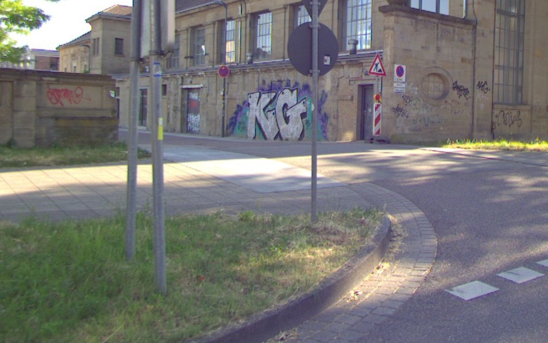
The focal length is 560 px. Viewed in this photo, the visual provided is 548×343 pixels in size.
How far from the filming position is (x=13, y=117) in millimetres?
12526

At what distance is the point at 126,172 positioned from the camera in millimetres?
9644

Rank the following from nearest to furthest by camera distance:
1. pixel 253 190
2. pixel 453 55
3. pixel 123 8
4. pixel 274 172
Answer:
pixel 253 190 → pixel 274 172 → pixel 453 55 → pixel 123 8

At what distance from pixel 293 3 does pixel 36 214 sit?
26.5 m

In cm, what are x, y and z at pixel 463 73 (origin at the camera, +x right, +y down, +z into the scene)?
(712, -353, 2012)

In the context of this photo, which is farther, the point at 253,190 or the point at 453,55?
the point at 453,55

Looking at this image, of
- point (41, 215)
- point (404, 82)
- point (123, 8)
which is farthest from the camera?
point (123, 8)

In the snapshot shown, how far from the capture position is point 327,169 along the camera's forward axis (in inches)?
431

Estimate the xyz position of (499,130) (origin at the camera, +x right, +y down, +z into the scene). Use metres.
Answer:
(9.08, -1.53, 21.47)

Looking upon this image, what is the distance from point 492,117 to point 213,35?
905 inches

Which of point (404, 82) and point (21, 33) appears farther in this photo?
point (21, 33)

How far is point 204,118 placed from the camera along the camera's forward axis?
30.9m

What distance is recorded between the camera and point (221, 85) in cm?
2920

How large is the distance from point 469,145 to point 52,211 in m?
13.4

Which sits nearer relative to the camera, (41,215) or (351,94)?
(41,215)

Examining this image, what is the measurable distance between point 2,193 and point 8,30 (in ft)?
46.5

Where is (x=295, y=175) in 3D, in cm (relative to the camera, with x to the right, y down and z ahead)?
(40, 6, 1003)

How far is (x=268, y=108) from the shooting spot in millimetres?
25469

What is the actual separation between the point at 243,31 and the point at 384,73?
61.3ft

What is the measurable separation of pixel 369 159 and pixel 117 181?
5715mm

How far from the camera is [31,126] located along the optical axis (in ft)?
41.7

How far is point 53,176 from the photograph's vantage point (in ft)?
29.5

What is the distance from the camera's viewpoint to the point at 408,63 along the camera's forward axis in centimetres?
1829
